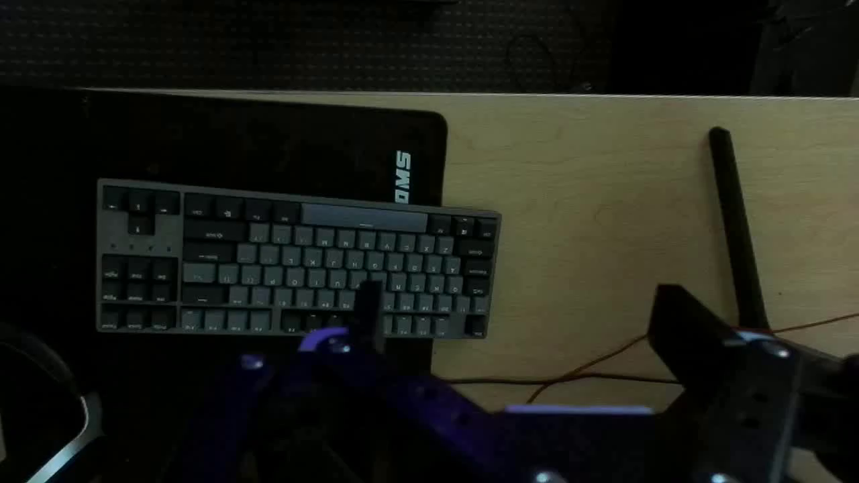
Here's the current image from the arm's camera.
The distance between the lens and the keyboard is 43 centimetres.
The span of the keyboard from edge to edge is 13 centimetres.
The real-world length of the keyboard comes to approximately 35 centimetres.
